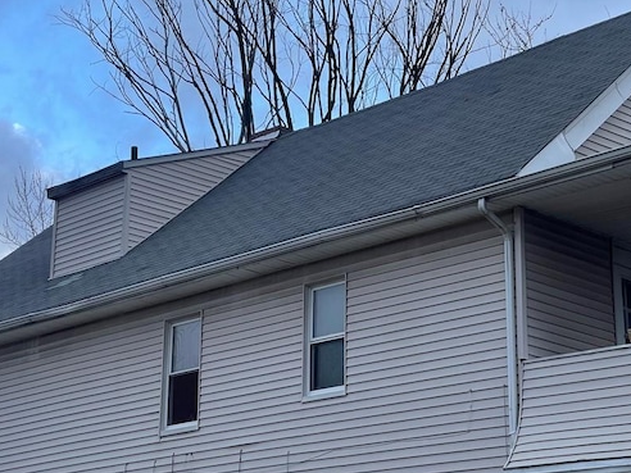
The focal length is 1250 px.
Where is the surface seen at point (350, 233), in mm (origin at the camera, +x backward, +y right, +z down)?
(-14331, 403, -29)

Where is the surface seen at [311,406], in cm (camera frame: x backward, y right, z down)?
(-1492, -5, 203)

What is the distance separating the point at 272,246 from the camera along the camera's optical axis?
49.7 feet

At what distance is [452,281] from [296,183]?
5.36 metres

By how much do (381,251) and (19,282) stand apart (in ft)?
31.6

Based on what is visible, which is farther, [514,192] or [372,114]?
[372,114]

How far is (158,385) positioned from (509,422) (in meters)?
6.00

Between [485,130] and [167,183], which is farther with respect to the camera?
[167,183]

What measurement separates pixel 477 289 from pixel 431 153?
10.6 feet

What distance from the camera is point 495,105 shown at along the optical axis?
16962 mm

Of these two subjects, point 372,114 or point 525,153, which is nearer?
point 525,153

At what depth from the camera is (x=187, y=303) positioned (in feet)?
55.8

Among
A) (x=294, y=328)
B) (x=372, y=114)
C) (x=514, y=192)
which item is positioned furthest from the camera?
(x=372, y=114)

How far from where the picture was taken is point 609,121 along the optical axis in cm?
1508

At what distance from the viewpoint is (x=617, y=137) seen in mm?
15104

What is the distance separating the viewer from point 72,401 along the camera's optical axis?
1842 centimetres

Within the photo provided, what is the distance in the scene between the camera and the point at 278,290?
621 inches

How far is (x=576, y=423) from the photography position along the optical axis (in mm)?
11888

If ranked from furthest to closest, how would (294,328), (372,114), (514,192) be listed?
1. (372,114)
2. (294,328)
3. (514,192)

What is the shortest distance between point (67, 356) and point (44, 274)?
343 centimetres

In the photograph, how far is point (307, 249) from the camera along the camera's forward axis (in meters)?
14.9

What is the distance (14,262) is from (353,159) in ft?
30.0

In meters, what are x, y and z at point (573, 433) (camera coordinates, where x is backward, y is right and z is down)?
(-11.86, 2.42, 1.85)
